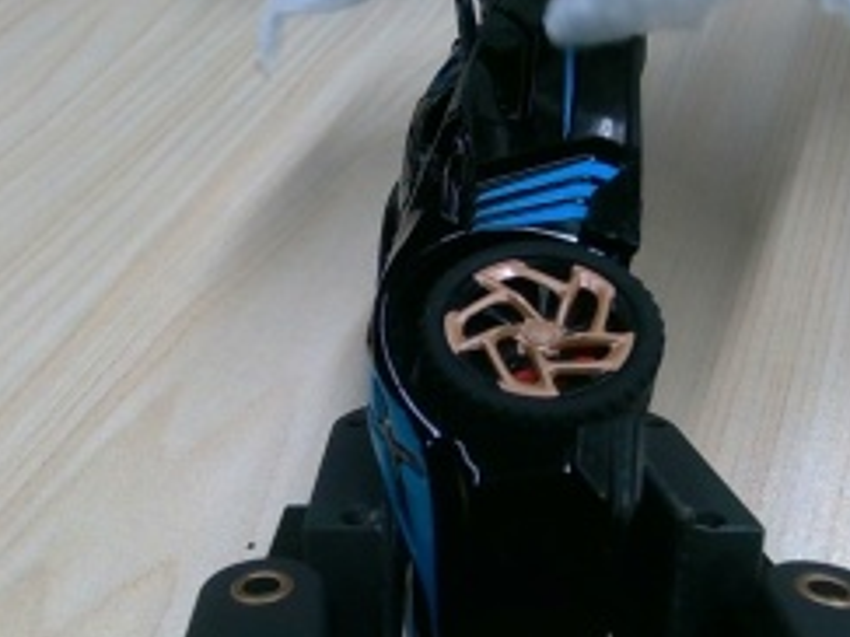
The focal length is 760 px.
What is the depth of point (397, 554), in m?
0.078
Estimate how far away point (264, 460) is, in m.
0.141
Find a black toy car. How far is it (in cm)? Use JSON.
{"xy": [515, 327], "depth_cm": 7.6}
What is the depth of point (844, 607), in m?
0.066
